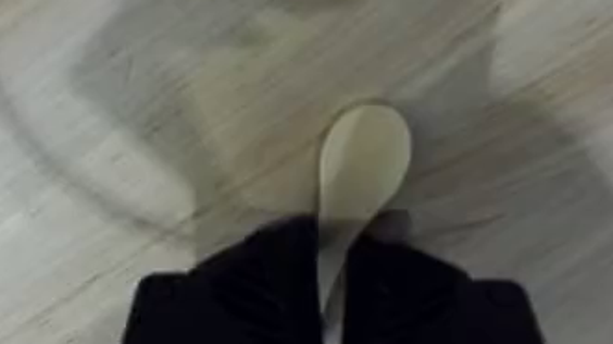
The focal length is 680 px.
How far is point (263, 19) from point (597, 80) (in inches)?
3.68

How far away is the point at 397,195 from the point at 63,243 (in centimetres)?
10.3

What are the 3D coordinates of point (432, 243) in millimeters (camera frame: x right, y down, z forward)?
(38, 22, 205)

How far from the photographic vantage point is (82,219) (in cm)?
20.7

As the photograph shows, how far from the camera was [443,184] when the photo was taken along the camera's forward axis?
199mm

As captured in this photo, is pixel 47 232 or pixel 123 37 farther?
pixel 47 232

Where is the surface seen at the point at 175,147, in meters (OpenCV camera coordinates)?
(-0.038, -0.007, 0.198)

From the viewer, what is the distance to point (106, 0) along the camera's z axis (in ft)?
0.606

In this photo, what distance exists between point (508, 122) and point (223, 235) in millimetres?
91

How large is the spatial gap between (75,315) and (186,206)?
0.178 feet

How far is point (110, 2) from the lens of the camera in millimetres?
185

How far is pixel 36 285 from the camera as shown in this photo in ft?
0.706

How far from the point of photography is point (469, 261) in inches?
8.15

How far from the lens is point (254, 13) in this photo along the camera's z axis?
0.184 metres

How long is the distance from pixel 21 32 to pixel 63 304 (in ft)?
0.281

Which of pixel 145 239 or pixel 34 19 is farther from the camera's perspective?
pixel 145 239

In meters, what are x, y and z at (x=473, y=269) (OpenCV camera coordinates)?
(0.052, 0.030, 0.208)

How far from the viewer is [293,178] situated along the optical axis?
20.0 cm

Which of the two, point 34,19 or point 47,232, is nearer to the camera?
point 34,19

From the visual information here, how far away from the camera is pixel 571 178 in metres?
0.197
